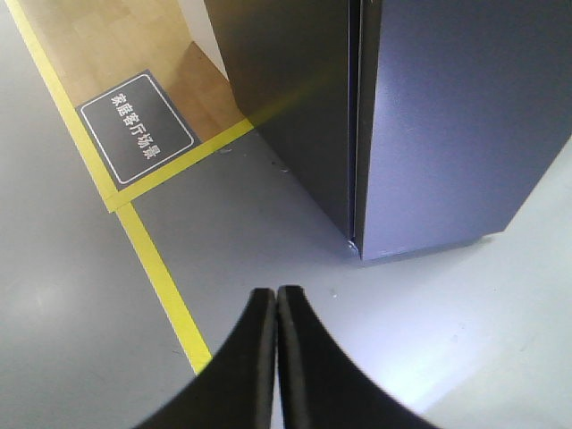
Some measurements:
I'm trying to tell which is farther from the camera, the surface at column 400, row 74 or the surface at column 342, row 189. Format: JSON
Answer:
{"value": "surface at column 342, row 189"}
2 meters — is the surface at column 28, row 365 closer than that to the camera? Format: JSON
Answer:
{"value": true}
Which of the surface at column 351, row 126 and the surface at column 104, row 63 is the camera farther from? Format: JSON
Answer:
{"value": "surface at column 104, row 63"}
